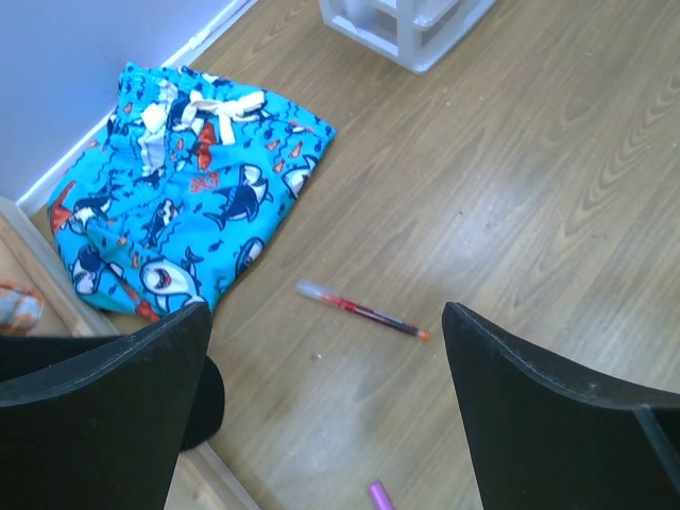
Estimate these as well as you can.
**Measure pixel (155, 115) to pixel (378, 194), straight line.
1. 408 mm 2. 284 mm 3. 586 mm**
2. 284 mm

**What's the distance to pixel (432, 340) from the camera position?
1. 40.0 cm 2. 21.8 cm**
1. 40.0 cm

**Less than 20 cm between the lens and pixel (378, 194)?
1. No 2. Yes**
1. No

